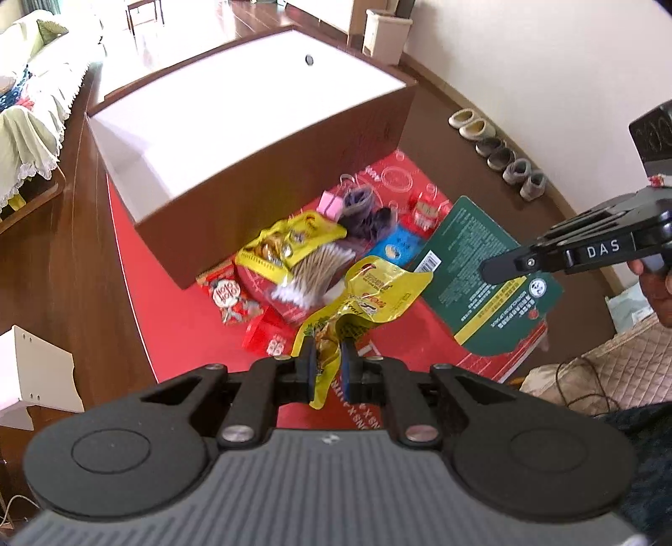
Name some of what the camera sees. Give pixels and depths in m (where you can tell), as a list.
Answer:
- cotton swabs (311, 273): 0.286 m
- green card pack (474, 274)
- big brown box (235, 126): 0.399 m
- crumpled yellow wrapper (370, 294)
- red mat (177, 303): 0.285 m

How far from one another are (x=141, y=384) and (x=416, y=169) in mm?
920

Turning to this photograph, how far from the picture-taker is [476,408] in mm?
64

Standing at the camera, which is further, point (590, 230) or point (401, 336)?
point (401, 336)

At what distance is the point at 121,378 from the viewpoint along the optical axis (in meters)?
0.768

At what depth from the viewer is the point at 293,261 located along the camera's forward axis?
28.3cm

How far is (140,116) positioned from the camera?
1.061 ft

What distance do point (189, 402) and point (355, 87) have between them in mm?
429

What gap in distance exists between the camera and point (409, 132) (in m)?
1.457

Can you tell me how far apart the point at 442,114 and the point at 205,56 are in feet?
5.345

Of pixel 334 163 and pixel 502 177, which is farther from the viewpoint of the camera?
pixel 502 177

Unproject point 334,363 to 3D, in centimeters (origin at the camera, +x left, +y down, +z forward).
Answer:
(-0.2, 4.7, 14.7)

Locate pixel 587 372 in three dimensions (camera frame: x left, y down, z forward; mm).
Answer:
(-578, 235, 493)

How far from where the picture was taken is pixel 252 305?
27.9cm

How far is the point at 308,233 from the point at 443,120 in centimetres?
162.2

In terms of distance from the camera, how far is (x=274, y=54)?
39.6cm

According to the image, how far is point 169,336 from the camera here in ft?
0.882

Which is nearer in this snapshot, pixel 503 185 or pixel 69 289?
pixel 69 289
